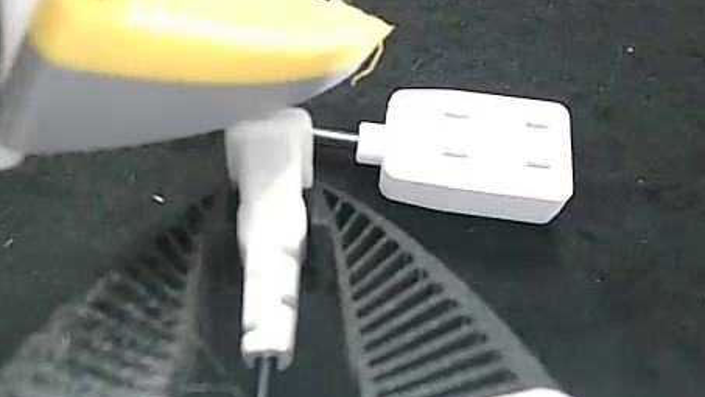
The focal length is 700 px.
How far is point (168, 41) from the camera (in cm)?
9.1
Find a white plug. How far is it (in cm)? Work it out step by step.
Position in the image: (270, 221)
Edges: (238, 242), (305, 237)
Span in the image = sqrt((305 - 238)**2 + (242 - 237)**2) = 67 px
Actual span ~ 1.1 cm
Depth = focal length * actual span / span in the image = 700 * 1.1 / 67 = 11.5 cm
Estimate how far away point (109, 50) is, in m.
0.086
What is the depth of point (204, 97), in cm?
10.0
